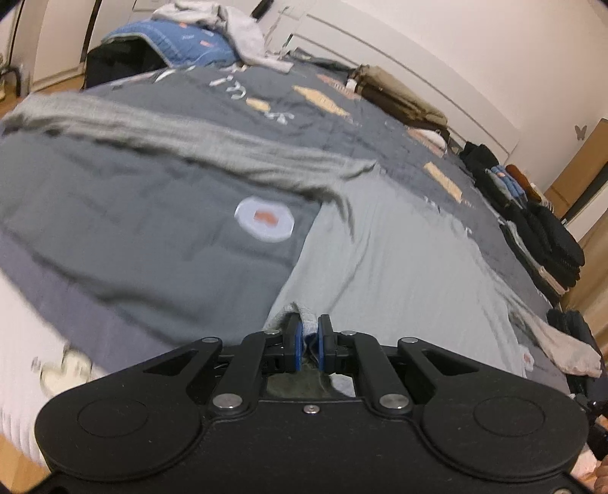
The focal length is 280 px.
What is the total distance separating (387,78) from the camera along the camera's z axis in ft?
4.352

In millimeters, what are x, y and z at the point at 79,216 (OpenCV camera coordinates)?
(-213, -31, 194)

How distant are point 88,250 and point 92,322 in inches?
2.38

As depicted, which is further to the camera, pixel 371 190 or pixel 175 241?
pixel 371 190

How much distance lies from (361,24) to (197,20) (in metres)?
1.162

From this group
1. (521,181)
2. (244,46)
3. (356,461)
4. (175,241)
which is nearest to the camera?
(356,461)

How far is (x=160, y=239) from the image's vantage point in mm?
228

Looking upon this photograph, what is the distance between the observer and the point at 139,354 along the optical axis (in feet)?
0.582

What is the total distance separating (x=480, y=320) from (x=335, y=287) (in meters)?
0.290

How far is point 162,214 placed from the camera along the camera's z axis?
0.244 m

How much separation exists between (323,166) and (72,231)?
0.372 m

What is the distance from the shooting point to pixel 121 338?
0.177m

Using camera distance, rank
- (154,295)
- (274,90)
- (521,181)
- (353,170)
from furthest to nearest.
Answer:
(521,181) > (274,90) > (353,170) > (154,295)

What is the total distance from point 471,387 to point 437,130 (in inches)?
70.33

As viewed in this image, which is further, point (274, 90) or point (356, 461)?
point (274, 90)

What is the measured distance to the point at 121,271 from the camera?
19.2 cm

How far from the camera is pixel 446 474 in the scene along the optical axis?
0.035 metres

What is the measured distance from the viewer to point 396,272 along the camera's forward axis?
0.366 meters

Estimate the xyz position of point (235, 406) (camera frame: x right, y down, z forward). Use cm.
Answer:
(-1.8, 3.6, 5.7)

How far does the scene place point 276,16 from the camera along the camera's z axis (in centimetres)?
143.2

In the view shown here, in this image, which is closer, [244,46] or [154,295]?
[154,295]

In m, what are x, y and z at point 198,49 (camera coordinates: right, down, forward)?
(-0.337, -0.598, 0.643)

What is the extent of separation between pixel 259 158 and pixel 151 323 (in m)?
0.260
